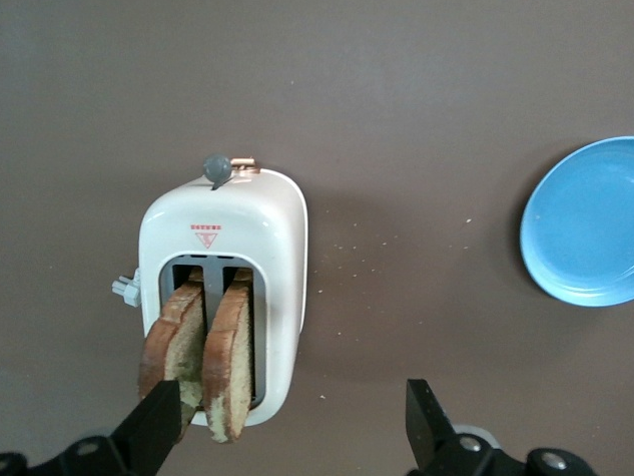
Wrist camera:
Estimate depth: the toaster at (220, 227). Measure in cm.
The depth is 30.1 centimeters.
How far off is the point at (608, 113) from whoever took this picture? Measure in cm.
Close to 42.4 centimeters.
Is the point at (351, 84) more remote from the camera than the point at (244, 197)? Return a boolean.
true
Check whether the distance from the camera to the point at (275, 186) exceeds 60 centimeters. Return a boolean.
false
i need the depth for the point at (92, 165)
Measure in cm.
Somewhere near 45.3 centimeters.
